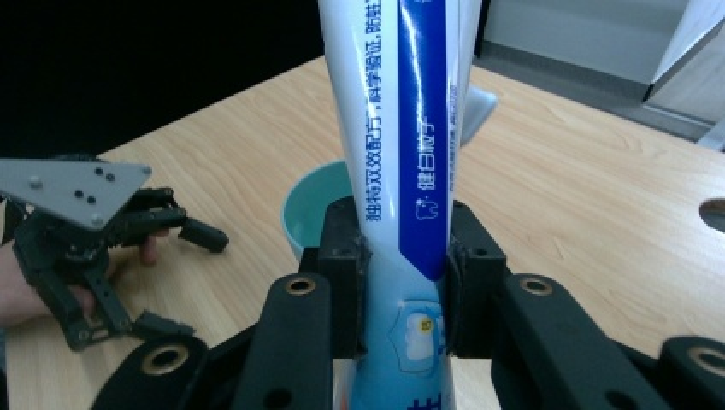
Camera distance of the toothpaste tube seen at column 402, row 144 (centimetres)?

7.4 cm.

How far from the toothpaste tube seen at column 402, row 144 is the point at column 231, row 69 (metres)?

Roughly 0.871 m in a straight line.

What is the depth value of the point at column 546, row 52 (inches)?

About 58.5 in.

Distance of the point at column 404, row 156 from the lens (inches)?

2.9 in, roughly.

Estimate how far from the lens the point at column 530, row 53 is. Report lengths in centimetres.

Approximately 152.2 cm.

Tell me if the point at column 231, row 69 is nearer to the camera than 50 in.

yes

